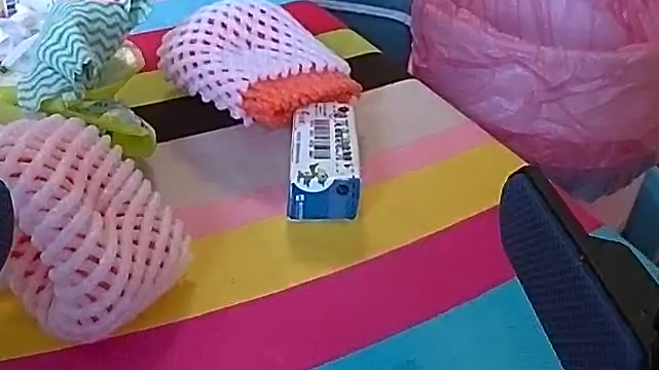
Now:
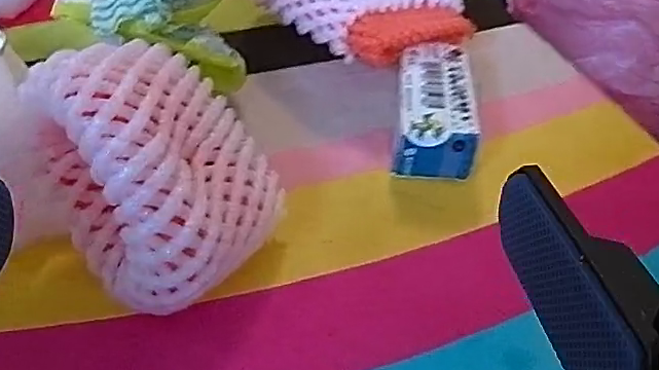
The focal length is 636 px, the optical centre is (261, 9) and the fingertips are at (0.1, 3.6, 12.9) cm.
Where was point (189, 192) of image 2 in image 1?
[102, 237]
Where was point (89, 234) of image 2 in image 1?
[24, 280]
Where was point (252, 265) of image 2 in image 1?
[165, 301]
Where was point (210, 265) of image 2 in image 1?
[124, 297]
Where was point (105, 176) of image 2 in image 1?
[31, 226]
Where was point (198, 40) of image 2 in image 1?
[111, 114]
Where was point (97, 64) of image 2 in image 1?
[20, 135]
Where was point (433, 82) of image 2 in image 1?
[320, 137]
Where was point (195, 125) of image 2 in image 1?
[106, 184]
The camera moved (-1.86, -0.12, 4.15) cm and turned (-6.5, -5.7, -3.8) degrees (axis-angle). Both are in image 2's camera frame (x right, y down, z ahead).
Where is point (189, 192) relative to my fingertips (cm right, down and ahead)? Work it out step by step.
Same point in image 1: (102, 237)
Lens distortion: too large to triangulate
Estimated depth ≈ 18.3 cm
Right of the camera ≈ -2.1 cm
Down from the camera ≈ 5.5 cm
Offset = (right, down, depth) - fingertips = (-2.1, 5.5, 18.3) - (0.1, 3.6, 12.9) = (-2.2, 1.9, 5.4) cm
Is that point where the fingertips would close? no
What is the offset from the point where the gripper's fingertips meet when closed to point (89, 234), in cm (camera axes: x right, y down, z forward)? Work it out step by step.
Same point in image 1: (24, 280)
Lens distortion: too large to triangulate
Estimated depth ≈ 19.7 cm
Right of the camera ≈ -5.7 cm
Down from the camera ≈ 7.5 cm
Offset = (right, down, depth) - fingertips = (-5.7, 7.5, 19.7) - (0.1, 3.6, 12.9) = (-5.8, 3.9, 6.8) cm
Is that point where the fingertips would close? no
